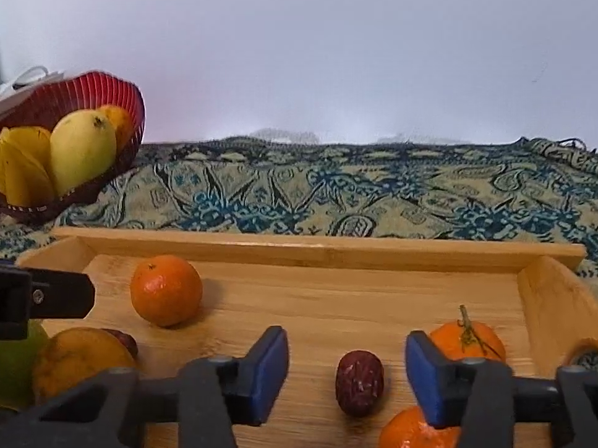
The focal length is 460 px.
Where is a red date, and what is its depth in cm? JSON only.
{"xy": [358, 383], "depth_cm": 18.9}
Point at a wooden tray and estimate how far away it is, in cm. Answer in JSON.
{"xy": [329, 253], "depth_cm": 27.9}
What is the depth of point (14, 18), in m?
0.573
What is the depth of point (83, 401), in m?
0.073
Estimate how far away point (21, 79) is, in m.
0.578
